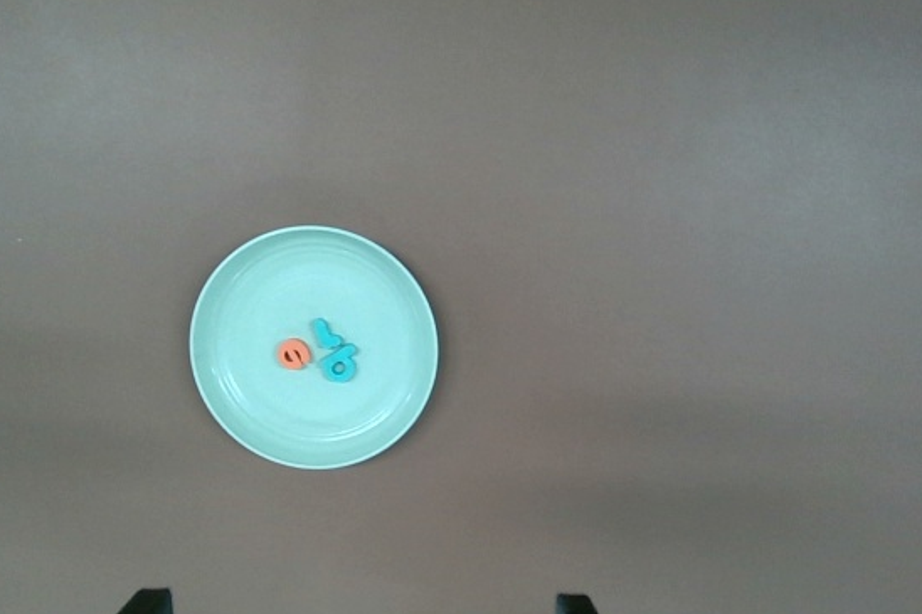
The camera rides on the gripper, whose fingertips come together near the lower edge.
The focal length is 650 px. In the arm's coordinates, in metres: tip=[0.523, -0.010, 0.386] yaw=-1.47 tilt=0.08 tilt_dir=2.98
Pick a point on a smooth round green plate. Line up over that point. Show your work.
Smooth round green plate: at (291, 276)
Spot straight below the gripper: (404, 353)
Offset right in the picture ≈ -0.090 m
Offset up in the picture ≈ 0.064 m
Picture right, in the arm's axes = (cos(yaw), sin(yaw)) = (cos(-1.47), sin(-1.47)) = (0.101, -0.995)
Picture up, in the arm's axes = (-sin(yaw), cos(yaw)) = (0.995, 0.101)
Move = offset right × picture right + offset up × picture up = -0.090 × (0.101, -0.995) + 0.064 × (0.995, 0.101) = (0.055, 0.096) m
Goal = tip + move = (0.523, -0.010) + (0.055, 0.096) = (0.578, 0.086) m
Distance to move = √(0.055² + 0.096²) = 0.111 m
Lined up to begin with (within 0.02 m)? 0.111 ≥ 0.02, so no
